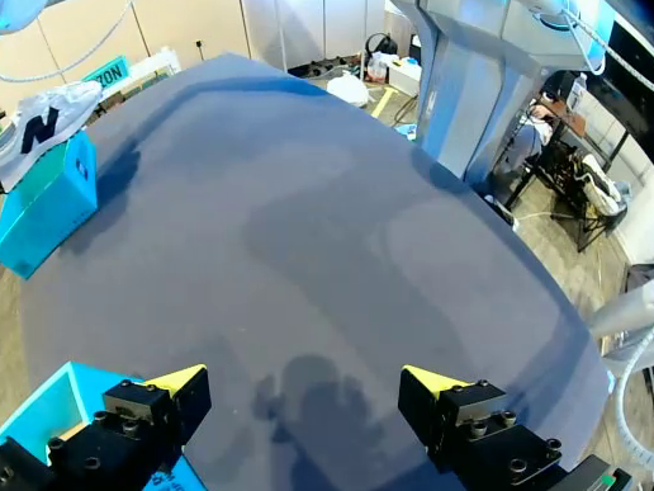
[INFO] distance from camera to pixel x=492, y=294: 35 centimeters.
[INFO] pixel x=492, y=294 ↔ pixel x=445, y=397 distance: 36 centimeters.
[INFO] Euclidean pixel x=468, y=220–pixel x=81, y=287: 72 centimeters.
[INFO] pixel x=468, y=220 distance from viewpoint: 42 centimeters.
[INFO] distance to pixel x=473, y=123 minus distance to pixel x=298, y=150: 16 centimeters.
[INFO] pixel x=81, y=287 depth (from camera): 34 centimeters.
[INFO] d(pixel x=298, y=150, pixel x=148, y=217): 32 centimeters.
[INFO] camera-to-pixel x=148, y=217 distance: 42 centimeters.
